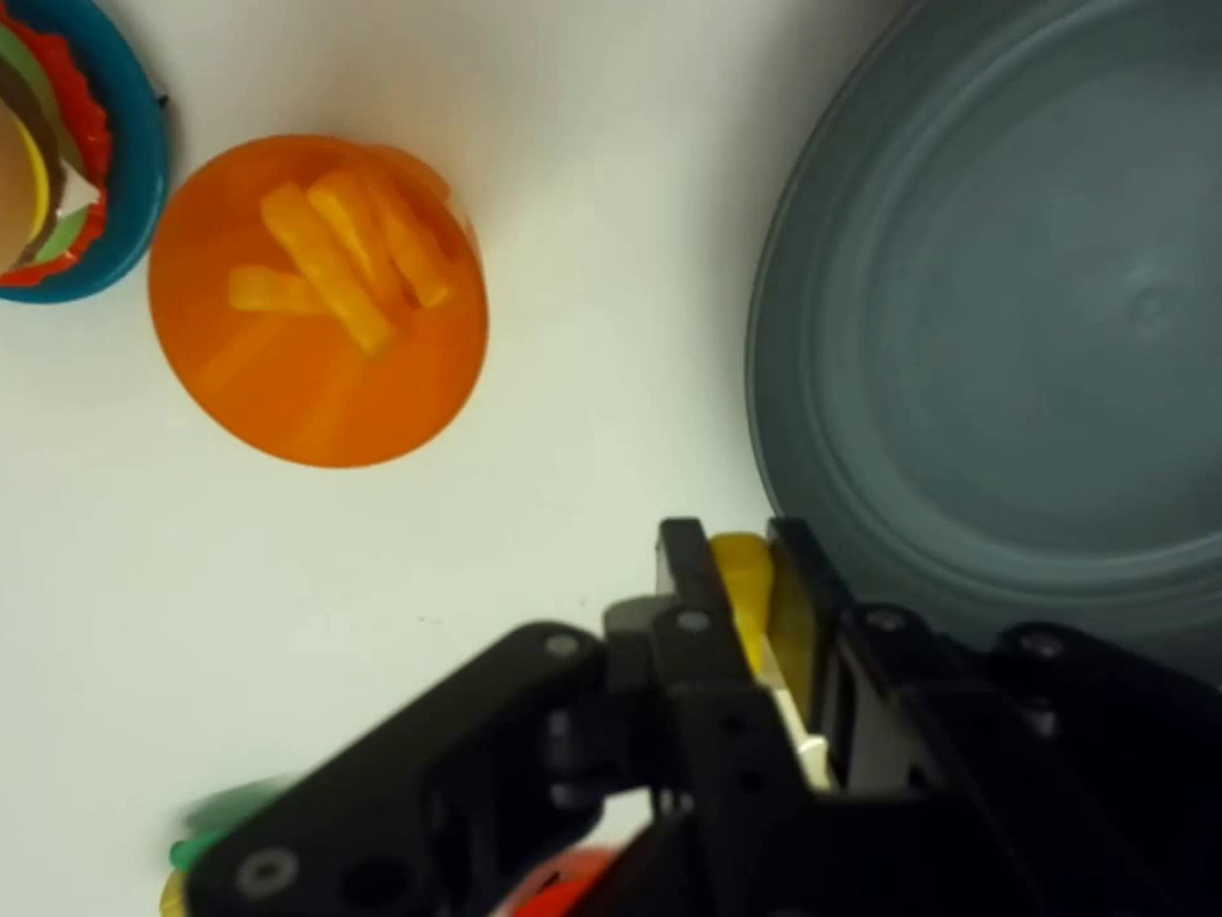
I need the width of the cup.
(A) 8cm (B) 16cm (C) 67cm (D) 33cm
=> (A)
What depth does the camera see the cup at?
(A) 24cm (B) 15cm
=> (A)
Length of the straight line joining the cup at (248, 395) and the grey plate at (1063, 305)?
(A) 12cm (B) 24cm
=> (B)
